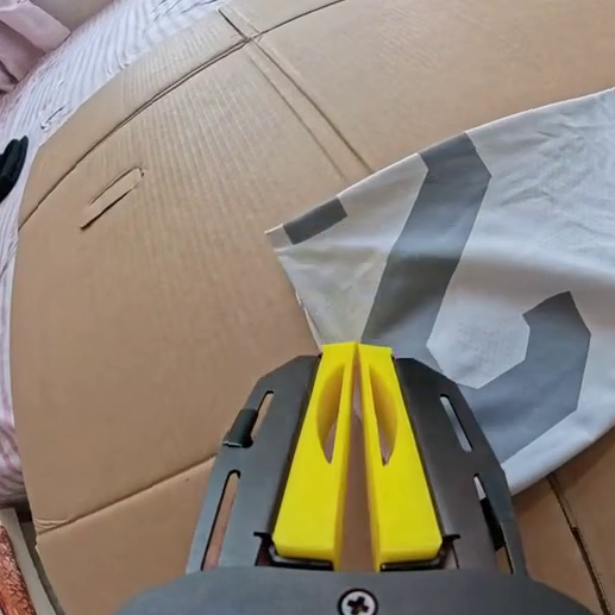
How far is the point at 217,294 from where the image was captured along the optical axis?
0.31m

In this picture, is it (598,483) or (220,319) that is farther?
(220,319)

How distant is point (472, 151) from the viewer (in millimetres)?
254

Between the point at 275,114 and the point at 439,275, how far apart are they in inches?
11.12

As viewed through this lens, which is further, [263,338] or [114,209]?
[114,209]

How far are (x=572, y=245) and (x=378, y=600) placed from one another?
0.853 feet

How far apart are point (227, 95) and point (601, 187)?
46.0 cm

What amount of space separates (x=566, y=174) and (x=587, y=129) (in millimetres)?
73

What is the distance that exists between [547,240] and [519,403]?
0.12 meters

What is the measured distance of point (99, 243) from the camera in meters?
0.41

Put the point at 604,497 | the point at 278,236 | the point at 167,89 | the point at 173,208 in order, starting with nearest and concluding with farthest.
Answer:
the point at 604,497 → the point at 278,236 → the point at 173,208 → the point at 167,89

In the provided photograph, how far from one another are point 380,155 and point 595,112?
229 millimetres

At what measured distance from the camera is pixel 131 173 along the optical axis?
0.44 m

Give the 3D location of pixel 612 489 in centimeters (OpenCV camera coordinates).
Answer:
(21.2, 12.2, 14.8)

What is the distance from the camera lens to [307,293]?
271 mm

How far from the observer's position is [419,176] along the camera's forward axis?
0.26 m

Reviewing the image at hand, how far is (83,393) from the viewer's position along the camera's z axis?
333mm

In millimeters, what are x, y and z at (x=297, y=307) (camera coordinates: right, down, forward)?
(-8, 0, 274)

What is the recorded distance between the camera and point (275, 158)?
1.120 feet

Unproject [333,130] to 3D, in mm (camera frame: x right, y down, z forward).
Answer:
(23, -188, 331)

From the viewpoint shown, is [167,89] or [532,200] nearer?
[532,200]

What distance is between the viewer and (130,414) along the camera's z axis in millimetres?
300

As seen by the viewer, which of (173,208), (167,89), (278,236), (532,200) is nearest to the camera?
(532,200)
